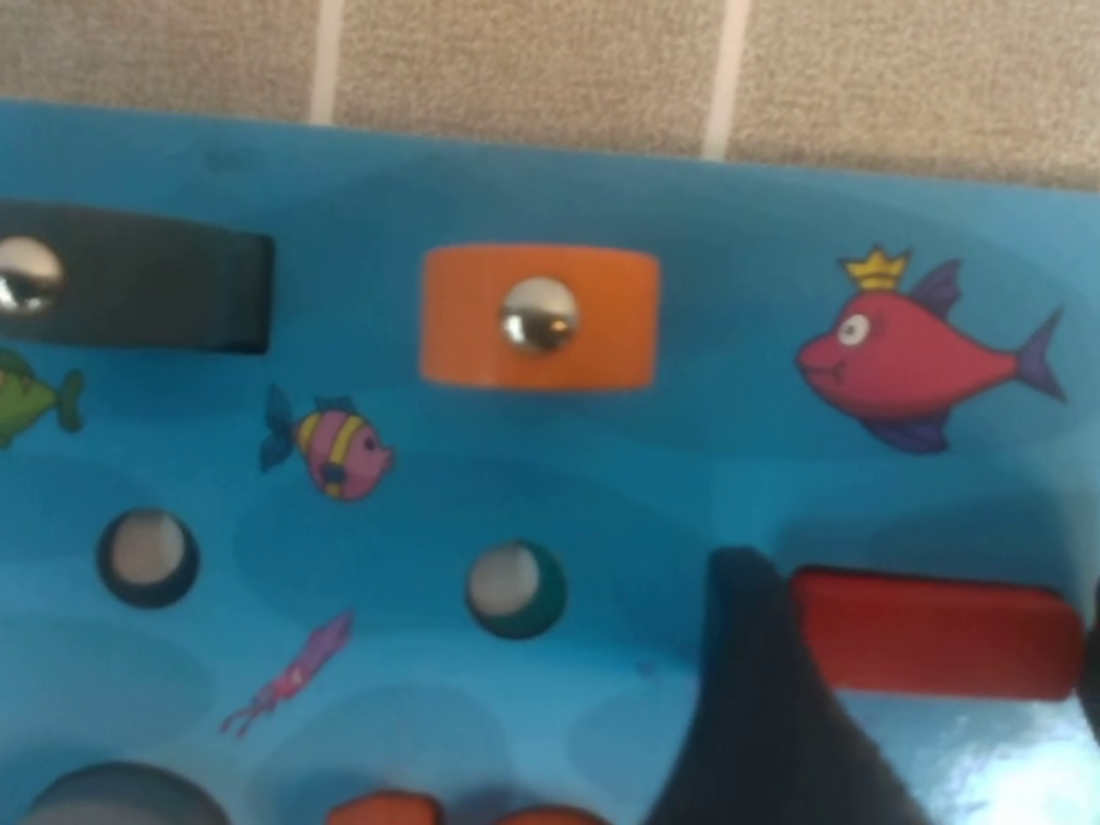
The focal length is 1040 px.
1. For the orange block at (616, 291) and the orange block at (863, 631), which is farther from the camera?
the orange block at (863, 631)
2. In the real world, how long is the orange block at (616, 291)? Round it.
2 cm
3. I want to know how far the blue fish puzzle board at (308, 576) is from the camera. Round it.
13 cm
